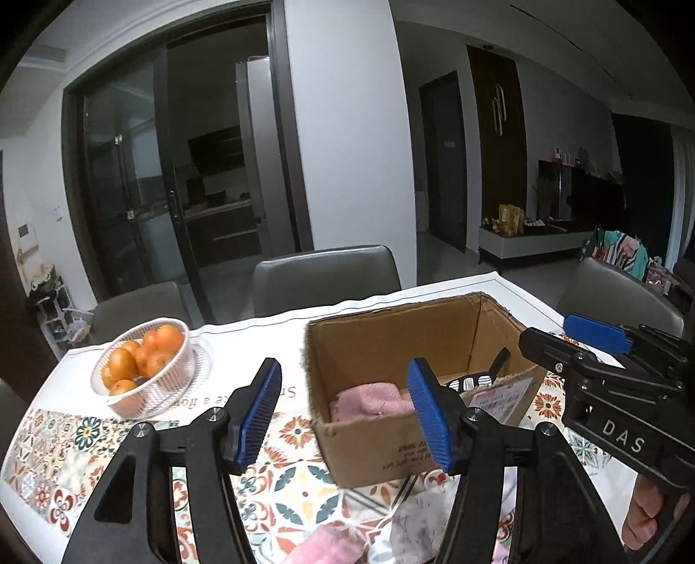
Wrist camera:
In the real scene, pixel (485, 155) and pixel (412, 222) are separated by 143 cm, point to point.
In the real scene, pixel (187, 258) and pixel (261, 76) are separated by 114 cm, point to point.
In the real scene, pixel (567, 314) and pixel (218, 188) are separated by 363 cm, point to point.
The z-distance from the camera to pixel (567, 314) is 48 cm.
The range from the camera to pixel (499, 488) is 5 cm.
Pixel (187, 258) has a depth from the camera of 135 cm.
